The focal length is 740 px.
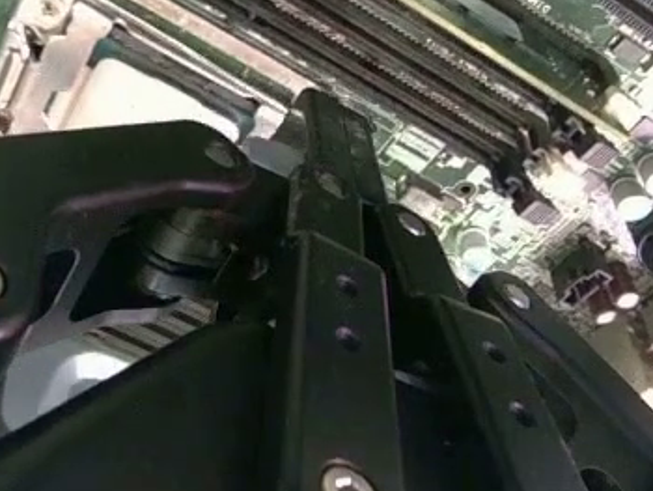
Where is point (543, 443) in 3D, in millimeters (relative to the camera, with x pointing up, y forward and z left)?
(-22, 86, -24)

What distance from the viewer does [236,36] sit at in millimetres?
172

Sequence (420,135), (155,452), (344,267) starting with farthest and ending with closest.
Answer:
(420,135) → (344,267) → (155,452)

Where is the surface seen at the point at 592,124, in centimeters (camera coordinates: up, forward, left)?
(2.7, 16.8, -6.0)

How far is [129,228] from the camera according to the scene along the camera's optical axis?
10.7 centimetres

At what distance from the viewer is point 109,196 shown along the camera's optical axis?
92 mm

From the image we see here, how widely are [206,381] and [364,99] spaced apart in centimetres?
11.7

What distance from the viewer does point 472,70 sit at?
17.4 centimetres

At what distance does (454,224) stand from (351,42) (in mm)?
64

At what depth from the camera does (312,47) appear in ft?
0.555

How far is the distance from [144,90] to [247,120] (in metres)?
0.026

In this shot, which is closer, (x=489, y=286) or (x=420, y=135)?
(x=489, y=286)

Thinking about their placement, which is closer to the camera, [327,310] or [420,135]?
[327,310]

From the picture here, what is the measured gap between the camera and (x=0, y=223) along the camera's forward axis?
78 millimetres

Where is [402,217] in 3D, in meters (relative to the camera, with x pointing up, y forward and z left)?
(0.005, 0.131, -0.013)

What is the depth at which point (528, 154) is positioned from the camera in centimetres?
17.8

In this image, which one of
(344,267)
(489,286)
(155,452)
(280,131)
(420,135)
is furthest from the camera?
(420,135)

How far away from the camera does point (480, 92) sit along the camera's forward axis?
0.175 m

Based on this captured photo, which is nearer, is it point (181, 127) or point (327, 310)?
point (327, 310)

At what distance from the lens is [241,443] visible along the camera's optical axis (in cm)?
7.6

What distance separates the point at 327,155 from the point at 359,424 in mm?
68

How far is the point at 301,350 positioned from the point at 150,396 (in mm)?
16

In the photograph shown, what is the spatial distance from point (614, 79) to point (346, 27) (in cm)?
6.1
